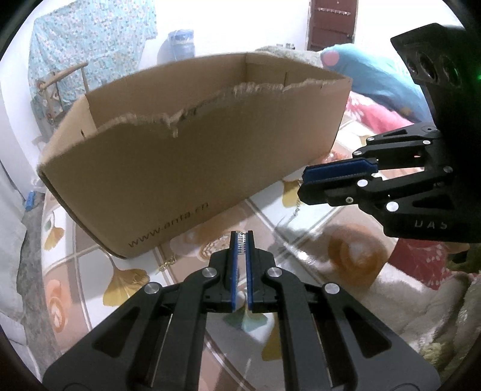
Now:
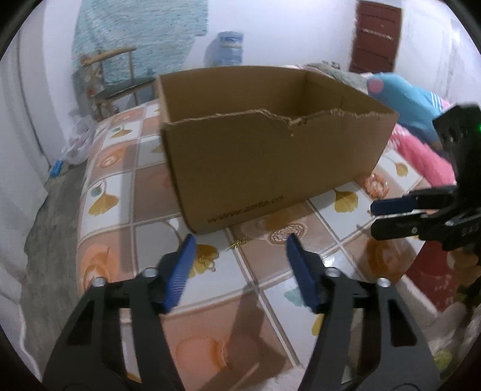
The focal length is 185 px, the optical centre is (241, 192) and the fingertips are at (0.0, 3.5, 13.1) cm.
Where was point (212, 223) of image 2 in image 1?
[135, 246]
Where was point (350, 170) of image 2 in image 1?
[299, 153]
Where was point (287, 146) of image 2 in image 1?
[178, 149]
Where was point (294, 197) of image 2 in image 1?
[224, 200]
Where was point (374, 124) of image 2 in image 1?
[317, 94]
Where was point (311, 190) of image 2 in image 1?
[247, 187]
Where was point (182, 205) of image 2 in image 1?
[94, 234]
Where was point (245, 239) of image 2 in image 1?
[173, 258]
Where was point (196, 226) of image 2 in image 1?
[121, 251]
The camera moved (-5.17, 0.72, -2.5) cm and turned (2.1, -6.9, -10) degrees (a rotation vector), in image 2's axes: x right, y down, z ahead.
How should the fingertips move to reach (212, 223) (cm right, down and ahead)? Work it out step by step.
Same point in image 1: (135, 246)
Lens distortion: too large to triangulate
Depth ≈ 16.3 cm
Right of the camera = (x − centre x) × depth ÷ focal length = (212 − 241) × 16.3 ÷ 185 = -2.6 cm
Down from the camera = (y − centre y) × depth ÷ focal length = (223 − 192) × 16.3 ÷ 185 = 2.7 cm
From the fingertips = (right, down, depth) − fingertips = (-2.6, 2.7, 16.3) − (0.0, 3.5, 13.1) = (-2.6, -0.8, 3.2) cm
Would closing now pinch that exact spot? no
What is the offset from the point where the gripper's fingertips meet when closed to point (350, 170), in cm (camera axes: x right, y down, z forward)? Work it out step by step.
Same point in image 1: (299, 153)
Lens distortion: too large to triangulate
Depth ≈ 20.9 cm
Right of the camera ≈ 14.1 cm
Down from the camera ≈ -2.8 cm
From the fingertips = (right, down, depth) − fingertips = (14.1, -2.8, 20.9) − (0.0, 3.5, 13.1) = (14.1, -6.3, 7.8) cm
Would closing now pinch that exact spot? no
